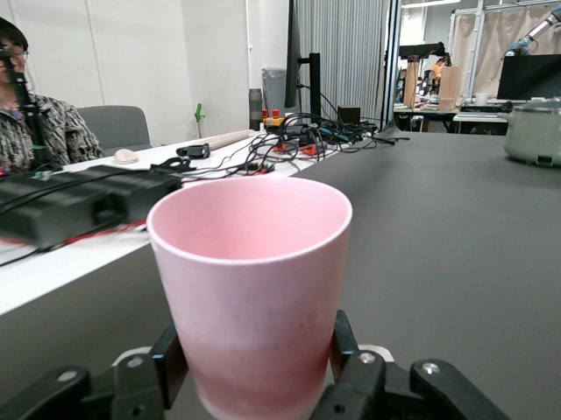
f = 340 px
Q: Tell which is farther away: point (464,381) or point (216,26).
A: point (216,26)
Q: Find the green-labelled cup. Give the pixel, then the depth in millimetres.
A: not in this picture
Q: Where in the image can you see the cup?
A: (254,290)
